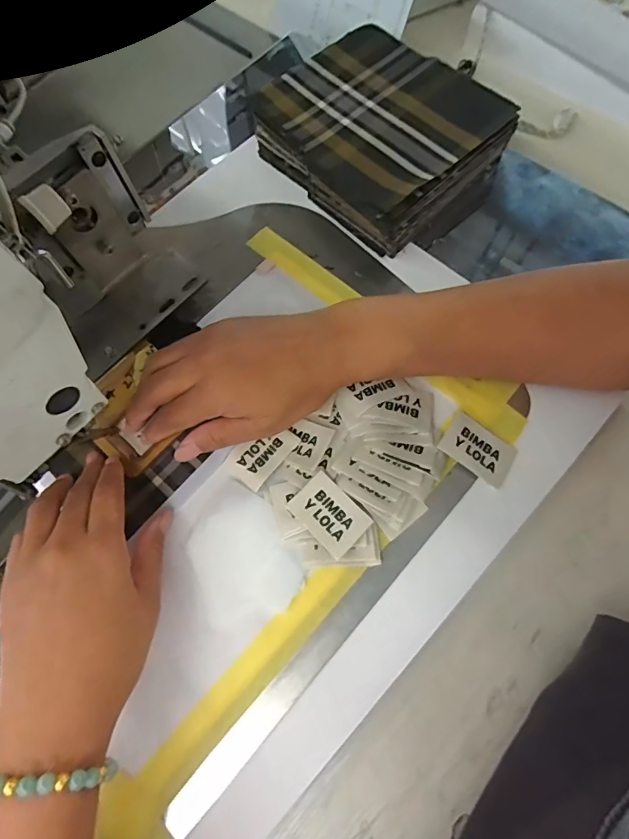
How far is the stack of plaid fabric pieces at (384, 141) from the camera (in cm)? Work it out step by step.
Edge pixels: (292, 66), (456, 199)
Real size ≈ 18.2 cm
Size in pixels = √((456 − 292)² + (199 − 66)²) = 211 px
Focal length ≈ 450 px
Distance from the camera = focal length × real size ÷ size in pixels = 450 × 18.2 ÷ 211 = 38.8 cm
